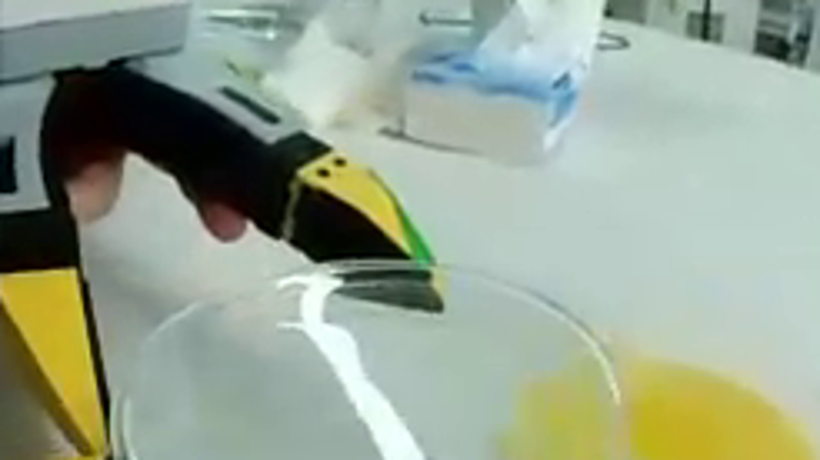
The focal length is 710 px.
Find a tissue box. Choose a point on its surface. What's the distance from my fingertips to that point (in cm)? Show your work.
Where the fingertips would meet: at (449, 423), depth ≈ 12.8 cm
Tissue box: at (465, 101), depth ≈ 45.6 cm
Ahead = object depth - fingertip depth = 45.6 - 12.8 = 32.8 cm
Right of the fingertips ≈ 3.7 cm
Down from the fingertips ≈ -7.7 cm
Total distance = √(ahead² + right² + down²) = √(32.8² + 3.7² + (-7.7)²) = 33.9 cm
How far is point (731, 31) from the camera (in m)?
4.397
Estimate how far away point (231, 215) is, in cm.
23.1
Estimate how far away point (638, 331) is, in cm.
25.6
